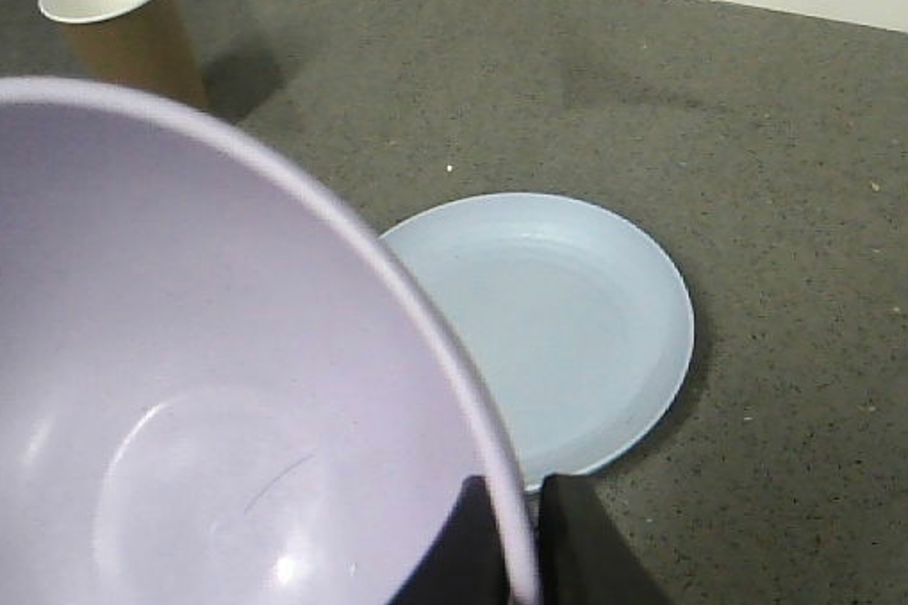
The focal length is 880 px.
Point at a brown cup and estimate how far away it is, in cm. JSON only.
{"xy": [111, 31], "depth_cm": 58.3}
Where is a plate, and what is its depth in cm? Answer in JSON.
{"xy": [568, 304], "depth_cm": 53.9}
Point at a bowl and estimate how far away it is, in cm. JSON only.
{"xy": [227, 423], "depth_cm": 16.0}
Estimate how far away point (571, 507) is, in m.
0.10
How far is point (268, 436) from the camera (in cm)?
15.9
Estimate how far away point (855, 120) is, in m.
0.64
